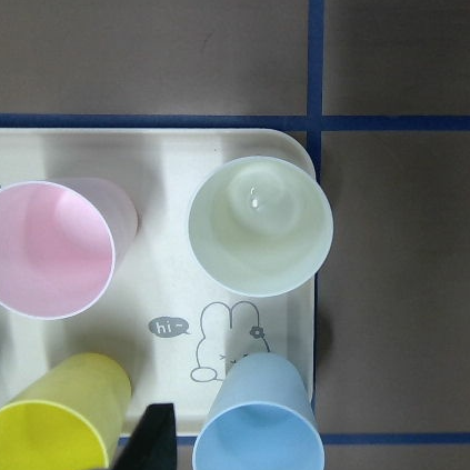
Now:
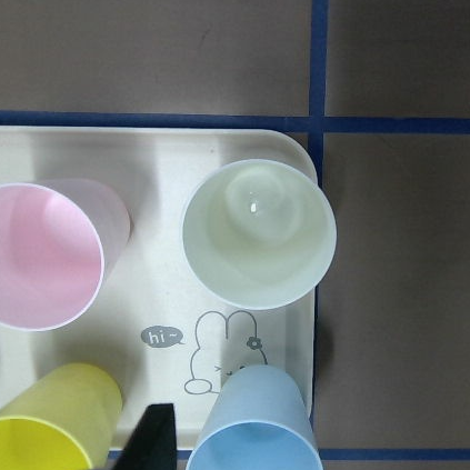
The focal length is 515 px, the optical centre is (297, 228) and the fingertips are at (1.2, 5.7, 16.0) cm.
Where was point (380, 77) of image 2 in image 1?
[375, 77]
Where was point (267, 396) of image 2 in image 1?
[270, 381]
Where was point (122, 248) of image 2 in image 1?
[131, 242]
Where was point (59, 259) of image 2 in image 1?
[70, 252]
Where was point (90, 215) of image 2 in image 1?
[101, 210]
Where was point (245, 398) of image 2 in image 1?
[248, 383]
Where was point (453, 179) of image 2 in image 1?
[446, 174]
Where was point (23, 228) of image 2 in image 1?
[37, 224]
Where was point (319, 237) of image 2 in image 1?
[317, 230]
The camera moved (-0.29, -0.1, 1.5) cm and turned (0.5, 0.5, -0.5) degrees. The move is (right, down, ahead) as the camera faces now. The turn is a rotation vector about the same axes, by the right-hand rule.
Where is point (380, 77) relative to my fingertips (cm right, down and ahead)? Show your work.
Same point in image 1: (375, 77)
Lens distortion: small
With the camera's turn undone = (375, 77) rotated by (-0.5, -0.5, 0.5) degrees = (372, 83)
Disparity in x = 372 − 380 = -8 px, too small to triangulate
Depth ≈ 32.1 cm
Right of the camera = (x − centre x) × depth ÷ focal length = (380 − 297) × 32.1 ÷ 515 = 5.2 cm
Down from the camera = (y − centre y) × depth ÷ focal length = (77 − 228) × 32.1 ÷ 515 = -9.4 cm
From the fingertips = (right, down, depth) − fingertips = (5.2, -9.4, 32.1) − (1.2, 5.7, 16.0) = (4.0, -15.1, 16.1) cm
If I closed now, would that point be between the fingertips? no
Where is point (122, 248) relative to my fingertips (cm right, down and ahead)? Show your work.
Same point in image 1: (131, 242)
Lens distortion: small
With the camera's turn undone = (131, 242) rotated by (-0.5, -0.5, 0.5) degrees = (126, 245)
Disparity in x = 126 − 122 = 4 px, too small to triangulate
Depth ≈ 31.9 cm
Right of the camera = (x − centre x) × depth ÷ focal length = (122 − 297) × 31.9 ÷ 515 = -10.8 cm
Down from the camera = (y − centre y) × depth ÷ focal length = (248 − 228) × 31.9 ÷ 515 = 1.2 cm
From the fingertips = (right, down, depth) − fingertips = (-10.8, 1.2, 31.9) − (1.2, 5.7, 16.0) = (-12.0, -4.5, 15.9) cm
If I closed now, would that point be between the fingertips? no
